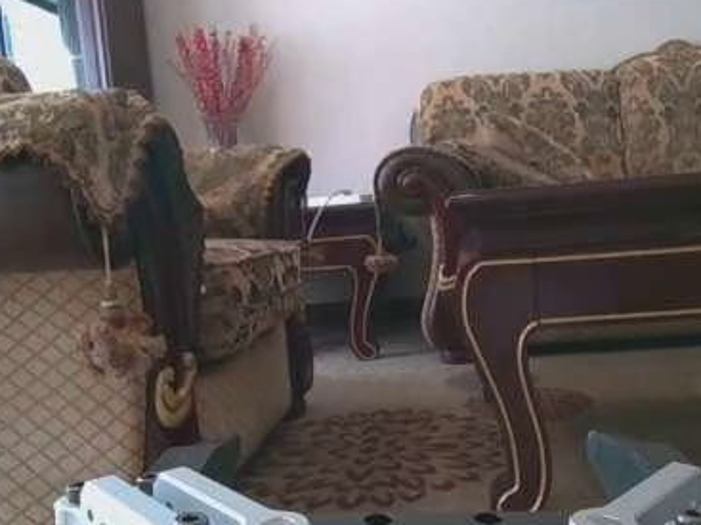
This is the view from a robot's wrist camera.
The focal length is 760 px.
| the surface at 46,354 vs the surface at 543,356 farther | The surface at 543,356. |
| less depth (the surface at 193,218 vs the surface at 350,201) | The surface at 193,218. |
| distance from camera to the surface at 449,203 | 1.02 m. |
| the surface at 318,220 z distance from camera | 2.35 m. |
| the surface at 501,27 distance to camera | 3.03 m. |
